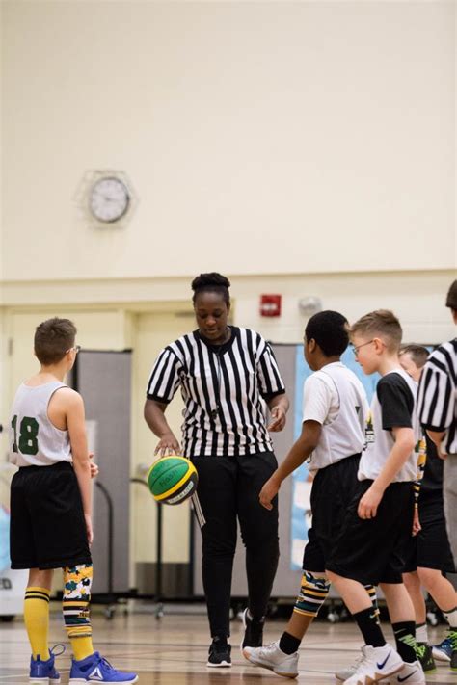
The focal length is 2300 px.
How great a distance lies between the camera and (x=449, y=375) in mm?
6957

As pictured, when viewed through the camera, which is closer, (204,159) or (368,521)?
(368,521)

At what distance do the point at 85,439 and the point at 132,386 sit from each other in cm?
1006

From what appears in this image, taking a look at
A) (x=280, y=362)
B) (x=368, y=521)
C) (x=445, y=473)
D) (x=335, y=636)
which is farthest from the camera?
(x=280, y=362)

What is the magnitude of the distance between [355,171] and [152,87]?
195 cm

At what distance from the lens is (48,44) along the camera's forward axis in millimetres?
19094

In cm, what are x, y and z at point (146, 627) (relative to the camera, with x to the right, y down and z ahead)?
(-55, 190, 1528)

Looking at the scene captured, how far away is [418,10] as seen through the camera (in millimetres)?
17484

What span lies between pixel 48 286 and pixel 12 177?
96cm

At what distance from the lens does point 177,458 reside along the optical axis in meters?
9.52

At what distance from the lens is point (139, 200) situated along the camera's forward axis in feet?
60.8

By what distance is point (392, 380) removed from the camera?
27.2 feet

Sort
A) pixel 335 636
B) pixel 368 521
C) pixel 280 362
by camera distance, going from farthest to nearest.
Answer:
pixel 280 362
pixel 335 636
pixel 368 521

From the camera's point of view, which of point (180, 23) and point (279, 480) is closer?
point (279, 480)

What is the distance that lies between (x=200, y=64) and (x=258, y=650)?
382 inches

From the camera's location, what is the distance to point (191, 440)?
10180mm

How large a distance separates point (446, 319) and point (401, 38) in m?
2.19

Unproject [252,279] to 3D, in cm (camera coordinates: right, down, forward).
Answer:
(19, -50, 1819)

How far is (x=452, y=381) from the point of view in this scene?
6957 millimetres

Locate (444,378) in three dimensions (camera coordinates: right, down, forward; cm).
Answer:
(65, 11, 696)

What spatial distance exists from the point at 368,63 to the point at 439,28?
0.64m

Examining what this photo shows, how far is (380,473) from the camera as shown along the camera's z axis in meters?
8.26
